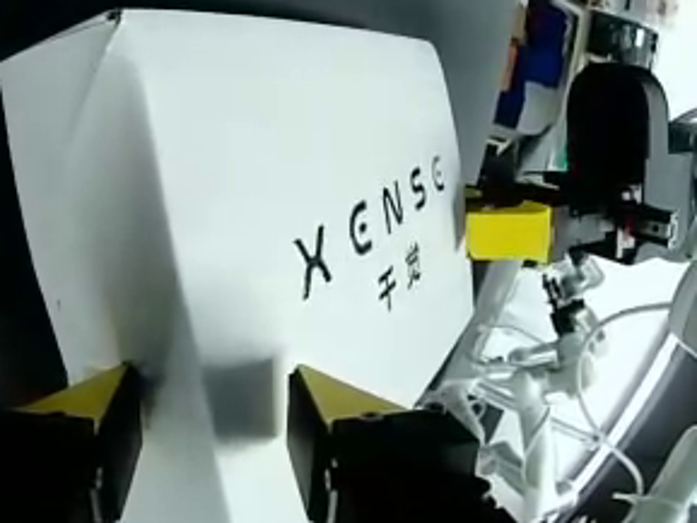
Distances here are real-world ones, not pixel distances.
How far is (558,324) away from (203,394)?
4.871ft

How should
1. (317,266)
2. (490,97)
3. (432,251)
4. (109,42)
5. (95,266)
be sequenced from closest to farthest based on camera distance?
1. (109,42)
2. (95,266)
3. (317,266)
4. (432,251)
5. (490,97)

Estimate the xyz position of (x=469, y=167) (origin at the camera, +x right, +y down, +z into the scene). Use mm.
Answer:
(146, -106, 590)

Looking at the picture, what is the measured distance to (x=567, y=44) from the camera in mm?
3756

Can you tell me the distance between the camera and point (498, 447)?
171.6 cm

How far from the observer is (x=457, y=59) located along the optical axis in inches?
15.98

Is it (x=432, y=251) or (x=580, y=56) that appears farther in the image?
(x=580, y=56)

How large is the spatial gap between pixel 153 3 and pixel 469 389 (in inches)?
80.53

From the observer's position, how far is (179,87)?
0.09m

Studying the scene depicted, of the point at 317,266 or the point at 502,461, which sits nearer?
the point at 317,266

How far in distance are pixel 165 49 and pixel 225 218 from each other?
0.113 feet

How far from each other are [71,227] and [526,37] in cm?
458.0

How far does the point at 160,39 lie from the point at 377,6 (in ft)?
0.65

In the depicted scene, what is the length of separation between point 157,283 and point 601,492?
19.117 feet

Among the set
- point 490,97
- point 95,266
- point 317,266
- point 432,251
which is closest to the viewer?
point 95,266

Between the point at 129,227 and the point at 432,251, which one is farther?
the point at 432,251

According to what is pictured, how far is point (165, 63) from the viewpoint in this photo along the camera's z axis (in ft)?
0.27

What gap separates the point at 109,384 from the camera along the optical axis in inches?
3.54

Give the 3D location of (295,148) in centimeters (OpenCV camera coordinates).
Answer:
(-1.2, -2.6, 11.7)

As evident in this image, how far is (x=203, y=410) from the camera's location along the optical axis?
0.312 feet

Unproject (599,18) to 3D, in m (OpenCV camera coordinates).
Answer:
(2.256, -1.885, 3.602)

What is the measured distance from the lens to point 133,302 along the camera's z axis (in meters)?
0.09

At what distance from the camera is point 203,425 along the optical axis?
96 mm
